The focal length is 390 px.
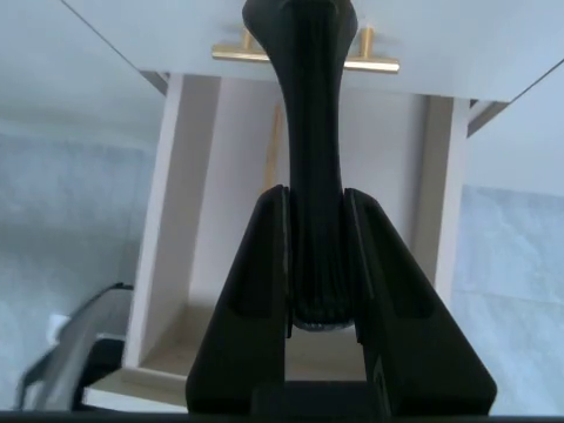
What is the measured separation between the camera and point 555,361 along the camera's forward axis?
2.978 feet

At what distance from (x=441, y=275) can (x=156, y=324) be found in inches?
13.66

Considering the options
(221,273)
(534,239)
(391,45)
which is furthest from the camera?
(534,239)

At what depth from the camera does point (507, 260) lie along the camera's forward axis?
36.71 inches

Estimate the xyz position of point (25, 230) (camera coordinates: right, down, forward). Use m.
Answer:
(-0.742, 0.056, 1.114)

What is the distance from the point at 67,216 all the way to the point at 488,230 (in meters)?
1.135

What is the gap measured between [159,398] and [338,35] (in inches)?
16.30

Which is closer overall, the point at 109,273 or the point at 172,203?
the point at 172,203

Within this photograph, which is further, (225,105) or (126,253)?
(126,253)

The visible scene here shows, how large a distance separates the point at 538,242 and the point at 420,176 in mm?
557

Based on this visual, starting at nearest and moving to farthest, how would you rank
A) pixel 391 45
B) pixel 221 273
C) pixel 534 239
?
pixel 391 45
pixel 221 273
pixel 534 239

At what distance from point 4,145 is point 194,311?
940mm

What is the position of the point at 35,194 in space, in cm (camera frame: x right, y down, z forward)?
(-71.2, -4.9, 111.4)

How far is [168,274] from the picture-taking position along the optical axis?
49.9 centimetres

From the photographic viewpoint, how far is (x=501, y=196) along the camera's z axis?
942 mm

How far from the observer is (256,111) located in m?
0.603

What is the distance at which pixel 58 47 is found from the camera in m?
0.437

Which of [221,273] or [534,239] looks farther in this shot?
[534,239]

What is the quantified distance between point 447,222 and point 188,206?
0.340 metres

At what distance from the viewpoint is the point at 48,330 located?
1.090 meters

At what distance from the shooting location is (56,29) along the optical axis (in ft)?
1.293

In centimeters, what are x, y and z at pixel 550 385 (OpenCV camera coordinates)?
(65.0, 42.2, 90.8)

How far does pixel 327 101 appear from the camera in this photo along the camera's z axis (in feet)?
0.434
